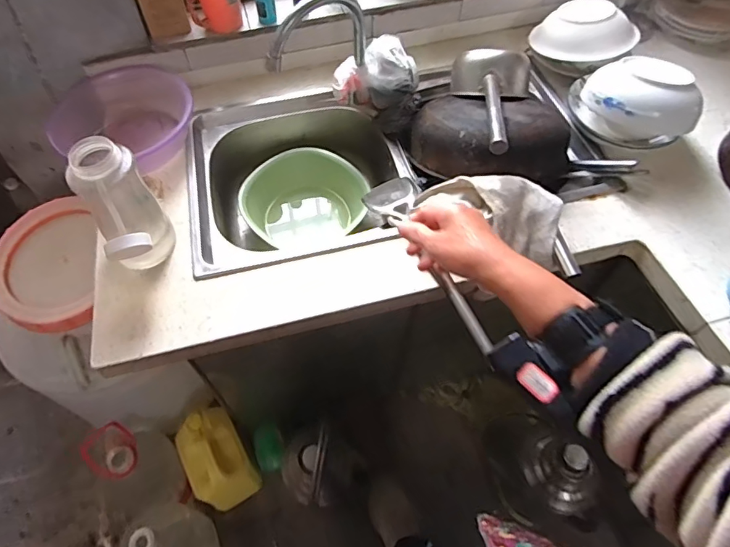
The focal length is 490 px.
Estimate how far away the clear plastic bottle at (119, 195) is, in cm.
73.7
